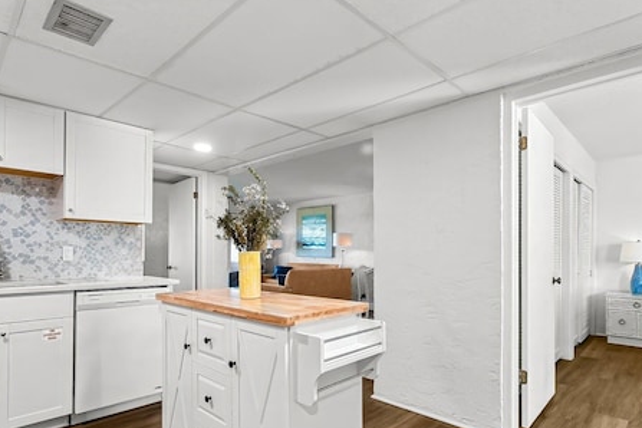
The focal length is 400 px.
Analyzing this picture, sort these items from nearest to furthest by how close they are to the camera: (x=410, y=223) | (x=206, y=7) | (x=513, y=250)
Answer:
(x=206, y=7)
(x=513, y=250)
(x=410, y=223)

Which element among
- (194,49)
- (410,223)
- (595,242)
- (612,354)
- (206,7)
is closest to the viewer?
(206,7)

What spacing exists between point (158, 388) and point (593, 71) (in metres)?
3.61

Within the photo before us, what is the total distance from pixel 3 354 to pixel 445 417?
289 cm

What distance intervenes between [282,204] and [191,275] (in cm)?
317

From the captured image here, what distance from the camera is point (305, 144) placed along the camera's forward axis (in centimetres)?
390

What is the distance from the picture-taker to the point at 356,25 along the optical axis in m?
1.92

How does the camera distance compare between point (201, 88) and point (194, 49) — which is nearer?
point (194, 49)

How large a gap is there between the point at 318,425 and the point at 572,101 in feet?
11.0

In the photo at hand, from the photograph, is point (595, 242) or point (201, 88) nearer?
point (201, 88)

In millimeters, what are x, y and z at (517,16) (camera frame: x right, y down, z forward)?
(877, -870, 1867)

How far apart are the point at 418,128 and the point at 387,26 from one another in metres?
1.21

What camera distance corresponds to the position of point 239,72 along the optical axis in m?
2.39

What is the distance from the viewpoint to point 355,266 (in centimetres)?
851

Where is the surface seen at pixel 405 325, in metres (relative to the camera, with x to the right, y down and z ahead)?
(0.65, 0.86, 2.97)

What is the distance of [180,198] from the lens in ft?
17.1

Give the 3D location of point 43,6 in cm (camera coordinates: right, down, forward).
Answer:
(-118, -88, 176)

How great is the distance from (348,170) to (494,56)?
4.17m

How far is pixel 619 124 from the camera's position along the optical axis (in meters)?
4.02

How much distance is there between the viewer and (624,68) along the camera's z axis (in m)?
2.23

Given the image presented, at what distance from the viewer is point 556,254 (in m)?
4.07

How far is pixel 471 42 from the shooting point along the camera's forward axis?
2.09m

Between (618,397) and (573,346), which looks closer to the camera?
(618,397)
